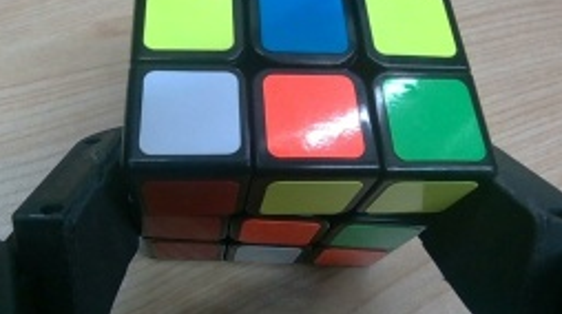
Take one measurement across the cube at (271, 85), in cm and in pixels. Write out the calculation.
Real size ≈ 5.4 cm
Edge pixels: (128, 81), (476, 93)
Size in pixels = sqrt((476 - 128)^2 + (93 - 81)^2) = 348 px
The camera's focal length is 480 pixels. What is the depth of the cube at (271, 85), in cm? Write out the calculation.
Depth = focal length * real size / size in pixels = 480 * 5.4 / 348 = 7.4 cm
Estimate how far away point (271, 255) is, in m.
0.11
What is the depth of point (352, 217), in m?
0.08
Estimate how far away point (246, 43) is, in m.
0.08
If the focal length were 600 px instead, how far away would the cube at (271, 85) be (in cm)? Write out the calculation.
Depth = focal length * real size / size in pixels = 600 * 5.4 / 348 = 9.3 cm
